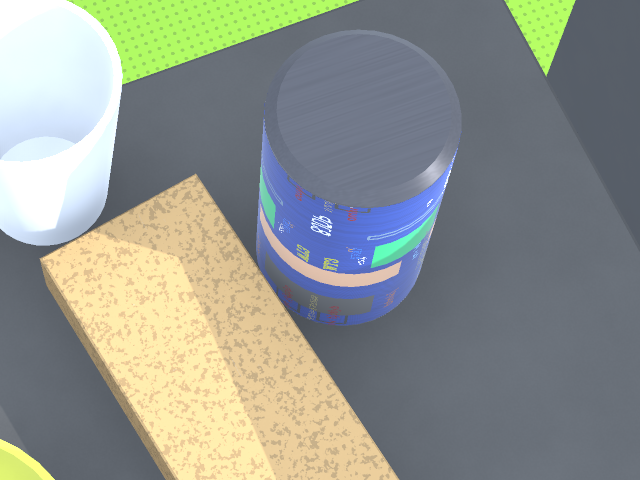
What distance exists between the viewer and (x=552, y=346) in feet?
2.149

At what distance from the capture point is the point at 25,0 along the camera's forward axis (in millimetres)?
596

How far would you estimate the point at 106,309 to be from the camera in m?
0.619

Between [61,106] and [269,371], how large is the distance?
135mm

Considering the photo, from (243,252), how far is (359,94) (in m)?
0.102

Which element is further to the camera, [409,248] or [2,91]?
[2,91]

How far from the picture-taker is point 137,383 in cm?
60.9

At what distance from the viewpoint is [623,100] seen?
823 millimetres

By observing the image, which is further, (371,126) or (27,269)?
(27,269)

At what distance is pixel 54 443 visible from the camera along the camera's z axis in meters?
0.628

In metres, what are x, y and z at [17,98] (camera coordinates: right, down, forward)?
(-0.117, -0.055, 0.646)

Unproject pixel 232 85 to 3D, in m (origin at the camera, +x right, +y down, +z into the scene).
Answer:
(-0.036, -0.064, 0.691)

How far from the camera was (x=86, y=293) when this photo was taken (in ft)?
2.038

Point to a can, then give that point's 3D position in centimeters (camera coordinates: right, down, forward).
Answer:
[353, 173], at (1.1, -2.2, 54.4)

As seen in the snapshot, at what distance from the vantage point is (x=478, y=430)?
2.100 feet

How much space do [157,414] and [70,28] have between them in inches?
5.62

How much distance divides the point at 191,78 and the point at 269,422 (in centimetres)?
16.2

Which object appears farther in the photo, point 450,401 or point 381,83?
point 450,401
